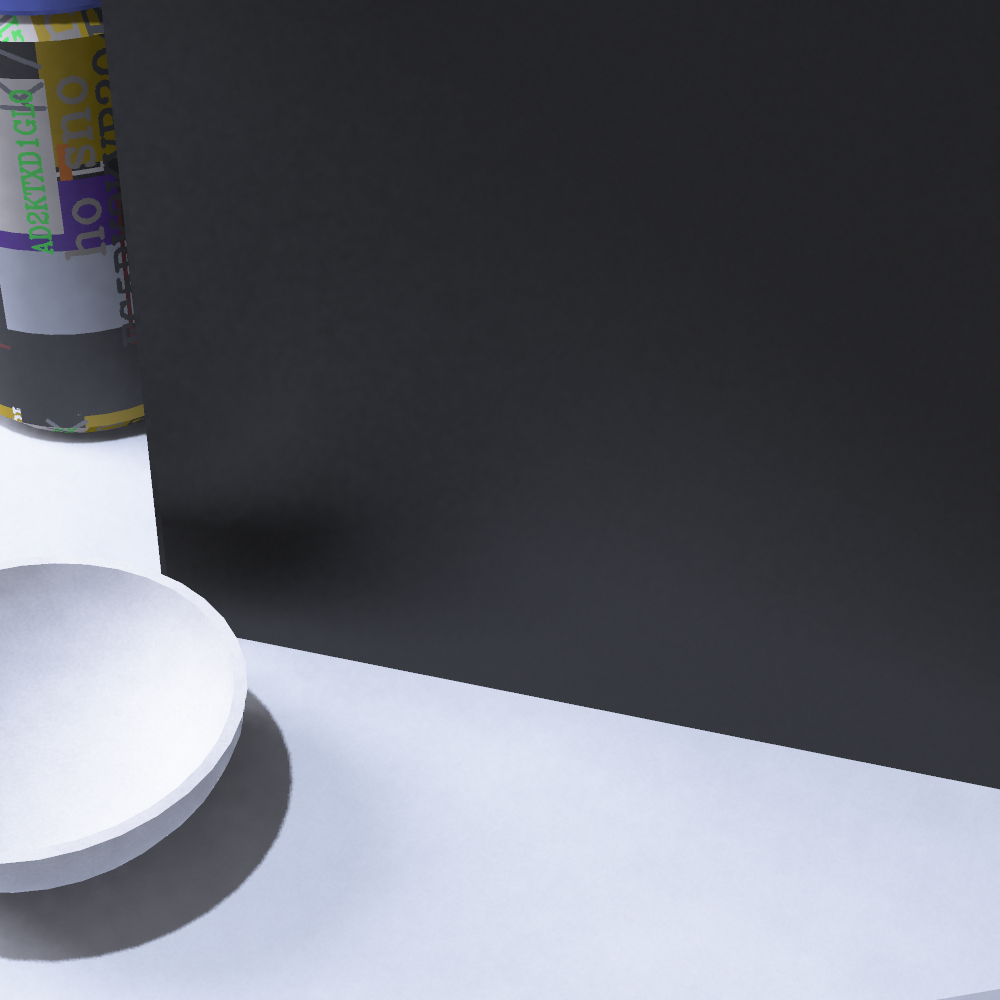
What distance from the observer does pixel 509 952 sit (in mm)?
366

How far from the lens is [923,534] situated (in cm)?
37.1

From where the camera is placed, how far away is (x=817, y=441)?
363mm

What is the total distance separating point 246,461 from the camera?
404mm

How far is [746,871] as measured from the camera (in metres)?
0.39

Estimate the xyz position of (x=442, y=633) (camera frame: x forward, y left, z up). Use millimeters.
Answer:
(423, 15, -34)

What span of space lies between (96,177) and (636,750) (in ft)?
0.69

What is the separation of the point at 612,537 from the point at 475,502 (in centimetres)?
3.3

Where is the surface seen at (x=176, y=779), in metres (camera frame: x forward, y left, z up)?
(0.392, 0.076, -0.066)

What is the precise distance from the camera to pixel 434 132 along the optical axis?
34.0cm

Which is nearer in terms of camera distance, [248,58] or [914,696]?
[248,58]

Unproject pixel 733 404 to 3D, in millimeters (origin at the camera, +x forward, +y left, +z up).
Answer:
(362, -51, 21)

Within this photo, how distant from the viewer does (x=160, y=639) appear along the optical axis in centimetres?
41.5

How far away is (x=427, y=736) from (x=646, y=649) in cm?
5.9

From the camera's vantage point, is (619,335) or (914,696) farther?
(914,696)

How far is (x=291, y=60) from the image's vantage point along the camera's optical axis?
338mm

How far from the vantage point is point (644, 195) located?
33.7 centimetres

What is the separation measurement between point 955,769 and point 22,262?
0.28m

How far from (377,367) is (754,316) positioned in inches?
3.41

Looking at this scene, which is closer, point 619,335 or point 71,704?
point 619,335

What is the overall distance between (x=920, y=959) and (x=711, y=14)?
208 millimetres
